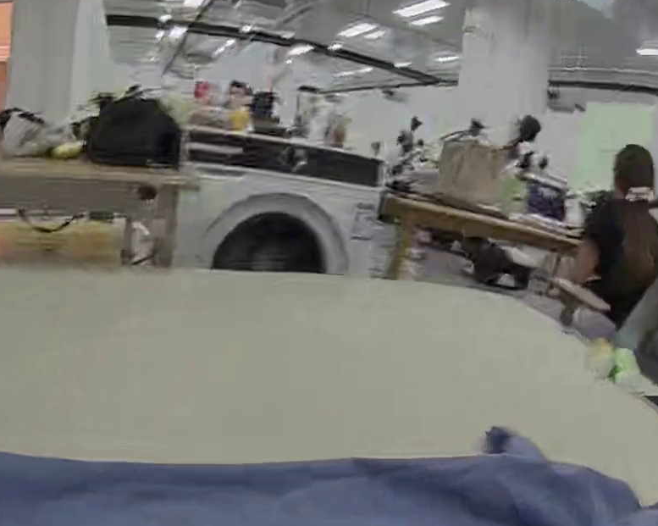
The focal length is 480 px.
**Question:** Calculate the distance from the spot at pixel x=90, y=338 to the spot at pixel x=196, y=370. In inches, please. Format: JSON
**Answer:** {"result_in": 6}

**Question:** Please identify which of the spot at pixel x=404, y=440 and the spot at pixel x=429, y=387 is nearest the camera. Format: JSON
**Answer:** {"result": "spot at pixel x=404, y=440"}

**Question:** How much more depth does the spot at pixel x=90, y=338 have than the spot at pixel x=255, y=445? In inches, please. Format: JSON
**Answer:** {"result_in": 5}

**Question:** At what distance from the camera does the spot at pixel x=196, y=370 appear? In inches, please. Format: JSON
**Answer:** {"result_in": 21}

